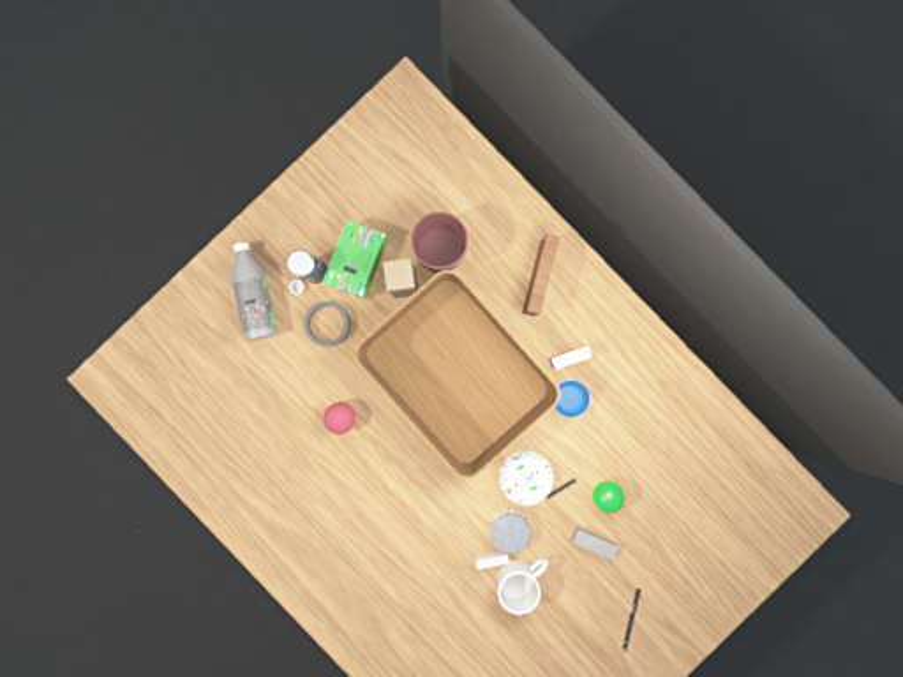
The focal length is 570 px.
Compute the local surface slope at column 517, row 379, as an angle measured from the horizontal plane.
0°
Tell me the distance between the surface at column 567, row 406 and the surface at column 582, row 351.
13.0 cm
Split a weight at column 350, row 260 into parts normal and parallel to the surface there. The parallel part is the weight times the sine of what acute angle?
0°
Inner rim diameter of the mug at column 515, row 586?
7.8 cm
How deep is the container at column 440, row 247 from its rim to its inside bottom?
11.6 cm
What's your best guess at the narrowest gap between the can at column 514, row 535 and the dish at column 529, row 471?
1.8 cm
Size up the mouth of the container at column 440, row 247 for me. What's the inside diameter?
10.7 cm
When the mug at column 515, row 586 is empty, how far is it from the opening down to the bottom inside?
6.6 cm
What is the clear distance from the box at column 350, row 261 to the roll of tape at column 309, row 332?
3.0 cm
